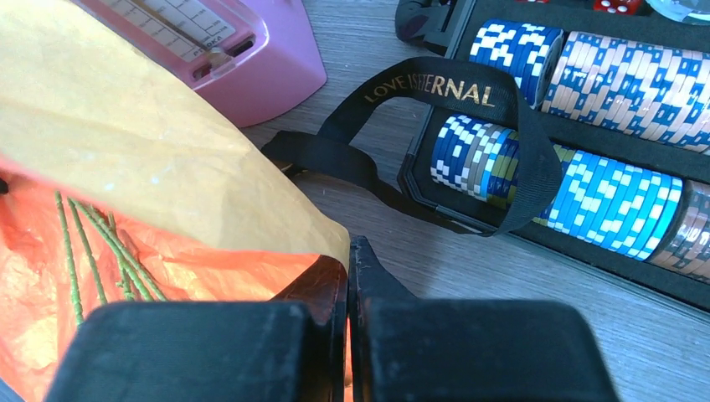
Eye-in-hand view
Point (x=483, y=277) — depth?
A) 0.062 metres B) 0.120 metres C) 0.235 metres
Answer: C
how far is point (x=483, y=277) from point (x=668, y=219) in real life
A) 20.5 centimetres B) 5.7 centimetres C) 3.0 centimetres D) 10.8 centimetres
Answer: D
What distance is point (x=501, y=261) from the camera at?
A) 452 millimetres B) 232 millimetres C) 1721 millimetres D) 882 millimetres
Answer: B
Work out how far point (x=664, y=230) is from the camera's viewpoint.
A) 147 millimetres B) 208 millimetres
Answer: A
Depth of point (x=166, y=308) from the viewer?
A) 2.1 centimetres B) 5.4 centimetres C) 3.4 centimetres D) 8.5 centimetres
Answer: C
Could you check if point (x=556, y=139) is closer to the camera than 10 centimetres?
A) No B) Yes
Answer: A
